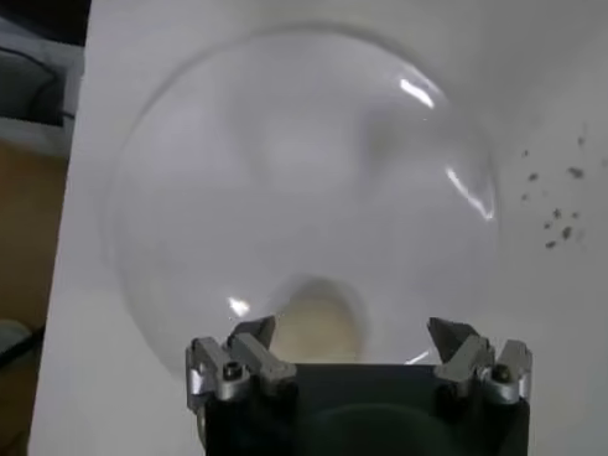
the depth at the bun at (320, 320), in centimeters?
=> 35.2 centimeters
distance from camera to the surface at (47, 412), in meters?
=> 0.355 meters
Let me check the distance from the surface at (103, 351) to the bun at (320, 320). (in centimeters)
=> 18.5 centimeters
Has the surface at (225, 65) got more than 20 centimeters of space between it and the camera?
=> yes
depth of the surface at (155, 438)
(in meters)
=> 0.354 meters
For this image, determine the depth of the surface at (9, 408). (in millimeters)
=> 1123 millimeters
